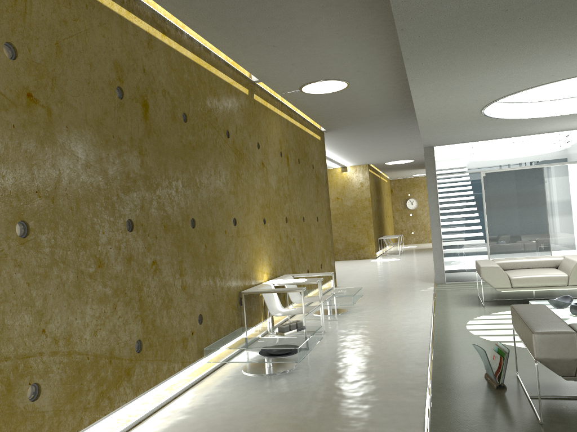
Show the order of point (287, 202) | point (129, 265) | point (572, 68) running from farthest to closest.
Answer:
point (287, 202)
point (572, 68)
point (129, 265)

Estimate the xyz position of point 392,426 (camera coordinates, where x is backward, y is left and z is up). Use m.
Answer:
(-3.24, -0.67, -1.36)

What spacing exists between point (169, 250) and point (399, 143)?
10.0 m

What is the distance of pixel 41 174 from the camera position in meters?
2.93

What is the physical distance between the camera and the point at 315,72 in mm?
6418

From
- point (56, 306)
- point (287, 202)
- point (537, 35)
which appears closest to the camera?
point (56, 306)

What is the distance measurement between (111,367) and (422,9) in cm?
317

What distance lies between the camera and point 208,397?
4.09 meters

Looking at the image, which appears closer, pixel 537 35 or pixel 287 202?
pixel 537 35

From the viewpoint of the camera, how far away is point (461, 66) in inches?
182

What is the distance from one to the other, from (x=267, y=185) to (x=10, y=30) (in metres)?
4.29

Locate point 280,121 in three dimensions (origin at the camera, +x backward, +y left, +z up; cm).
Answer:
(-767, 13, 146)

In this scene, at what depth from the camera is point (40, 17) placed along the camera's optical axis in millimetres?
3028

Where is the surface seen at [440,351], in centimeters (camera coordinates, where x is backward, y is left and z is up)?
(-492, -150, -134)

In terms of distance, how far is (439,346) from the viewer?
512cm

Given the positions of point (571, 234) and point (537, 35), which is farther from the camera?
point (571, 234)

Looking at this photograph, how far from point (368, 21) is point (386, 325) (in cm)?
362

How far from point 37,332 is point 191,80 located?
2.92 metres

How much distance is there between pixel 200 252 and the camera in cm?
477

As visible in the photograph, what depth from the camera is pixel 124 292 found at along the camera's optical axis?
359cm

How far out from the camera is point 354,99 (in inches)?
316

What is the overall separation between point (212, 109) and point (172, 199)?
1392 millimetres
